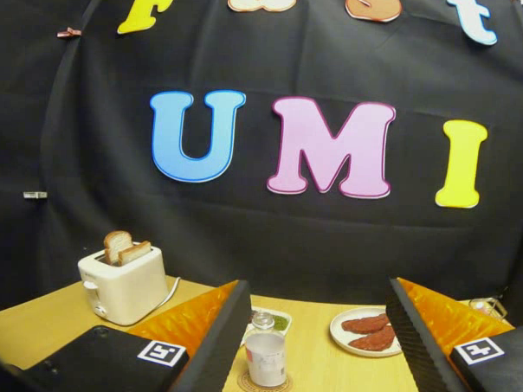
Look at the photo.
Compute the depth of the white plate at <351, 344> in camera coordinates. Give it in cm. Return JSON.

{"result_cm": 45.8}

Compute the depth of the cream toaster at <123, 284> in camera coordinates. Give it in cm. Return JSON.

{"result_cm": 52.0}

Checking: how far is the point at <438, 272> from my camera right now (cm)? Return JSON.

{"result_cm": 73.8}

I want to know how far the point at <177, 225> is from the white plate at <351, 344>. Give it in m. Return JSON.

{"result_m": 0.635}

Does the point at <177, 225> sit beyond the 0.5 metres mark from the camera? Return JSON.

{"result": true}

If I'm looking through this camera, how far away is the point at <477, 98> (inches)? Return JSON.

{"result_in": 25.2}

